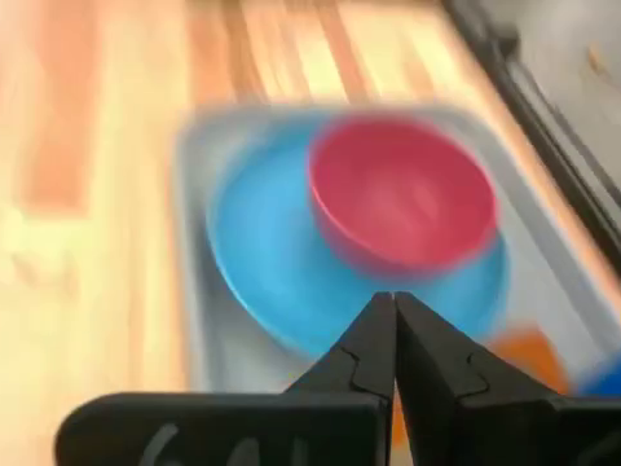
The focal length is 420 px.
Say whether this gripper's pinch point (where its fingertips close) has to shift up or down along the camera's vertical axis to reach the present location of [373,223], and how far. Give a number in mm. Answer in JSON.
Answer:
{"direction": "up", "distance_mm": 27}

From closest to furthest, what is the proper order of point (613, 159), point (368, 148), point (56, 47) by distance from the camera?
point (368, 148) < point (56, 47) < point (613, 159)

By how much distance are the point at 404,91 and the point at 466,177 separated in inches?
8.71

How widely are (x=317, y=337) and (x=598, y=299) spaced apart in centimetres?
25.4

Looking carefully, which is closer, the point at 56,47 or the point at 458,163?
the point at 458,163

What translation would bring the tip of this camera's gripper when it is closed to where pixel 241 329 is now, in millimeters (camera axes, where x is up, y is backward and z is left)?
(-52, -207, 71)

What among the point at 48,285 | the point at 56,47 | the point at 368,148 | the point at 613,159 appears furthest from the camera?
the point at 613,159

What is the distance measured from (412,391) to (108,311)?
0.281m

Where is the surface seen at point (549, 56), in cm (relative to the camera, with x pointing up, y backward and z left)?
(28.6, -64.3, -38.6)

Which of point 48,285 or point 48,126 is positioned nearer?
point 48,285

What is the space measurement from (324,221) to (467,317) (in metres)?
0.143

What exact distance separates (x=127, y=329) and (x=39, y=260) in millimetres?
86

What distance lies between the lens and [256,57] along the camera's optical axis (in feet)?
1.656

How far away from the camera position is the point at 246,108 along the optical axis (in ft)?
1.425

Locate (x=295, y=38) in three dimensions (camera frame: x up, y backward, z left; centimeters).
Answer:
(24.9, -54.1, 1.8)

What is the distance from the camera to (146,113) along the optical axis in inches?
16.76

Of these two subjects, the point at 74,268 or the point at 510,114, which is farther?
the point at 510,114

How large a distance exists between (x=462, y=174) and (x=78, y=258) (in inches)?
12.10

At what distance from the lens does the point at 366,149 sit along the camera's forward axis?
357mm

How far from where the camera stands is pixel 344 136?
33.9cm

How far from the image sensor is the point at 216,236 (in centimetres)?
32.4

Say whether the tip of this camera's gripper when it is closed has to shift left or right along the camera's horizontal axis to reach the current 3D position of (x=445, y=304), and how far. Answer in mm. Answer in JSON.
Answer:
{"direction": "right", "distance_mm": 89}

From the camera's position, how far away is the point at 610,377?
0.869ft

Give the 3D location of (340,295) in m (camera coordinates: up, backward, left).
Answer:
(-0.050, -0.333, -0.025)

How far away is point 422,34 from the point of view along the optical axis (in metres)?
0.603

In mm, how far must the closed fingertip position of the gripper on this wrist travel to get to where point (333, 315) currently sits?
216

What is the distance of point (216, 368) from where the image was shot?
0.955 feet
